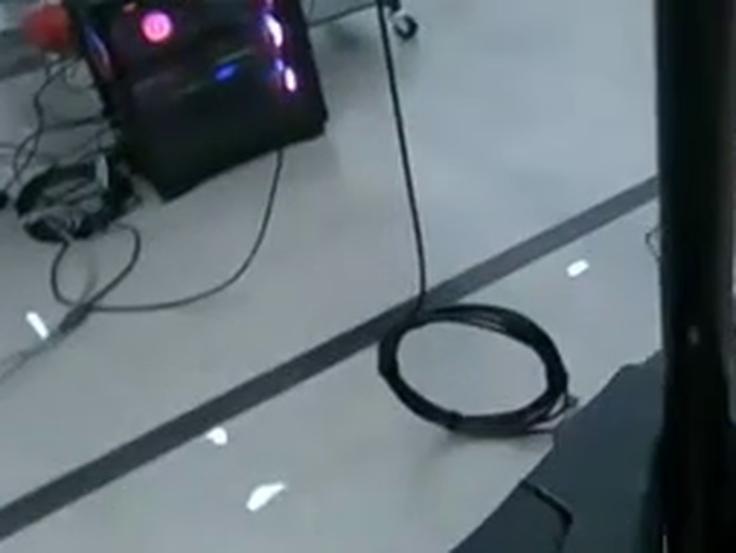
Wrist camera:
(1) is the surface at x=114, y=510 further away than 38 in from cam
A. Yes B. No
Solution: A
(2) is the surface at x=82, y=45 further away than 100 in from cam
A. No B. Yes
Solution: A
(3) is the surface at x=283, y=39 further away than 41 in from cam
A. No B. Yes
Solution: B
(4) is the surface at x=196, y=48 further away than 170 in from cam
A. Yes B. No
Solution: B
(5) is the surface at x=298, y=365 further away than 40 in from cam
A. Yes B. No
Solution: A
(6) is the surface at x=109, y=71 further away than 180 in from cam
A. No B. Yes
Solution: A
